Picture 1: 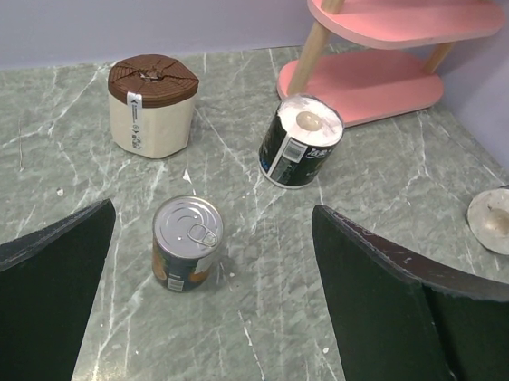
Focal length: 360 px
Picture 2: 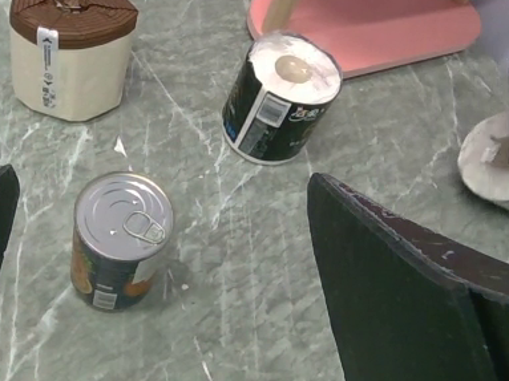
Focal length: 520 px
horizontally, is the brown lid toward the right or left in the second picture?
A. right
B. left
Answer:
B
